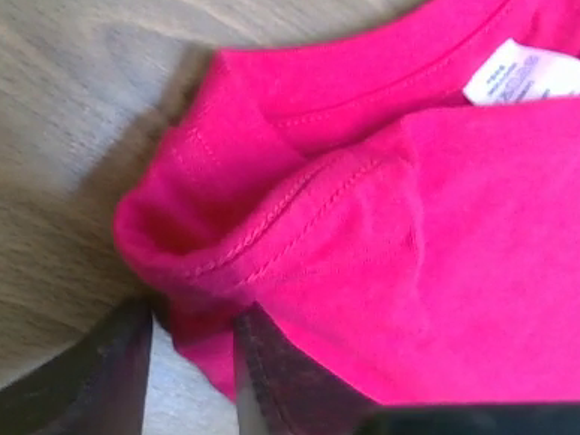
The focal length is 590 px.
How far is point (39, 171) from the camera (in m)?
0.131
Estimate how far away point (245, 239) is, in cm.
13.7
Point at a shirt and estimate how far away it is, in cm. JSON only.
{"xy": [480, 221], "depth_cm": 18.9}
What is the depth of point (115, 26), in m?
0.129
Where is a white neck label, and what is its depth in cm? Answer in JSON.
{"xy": [532, 73], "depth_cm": 17.3}
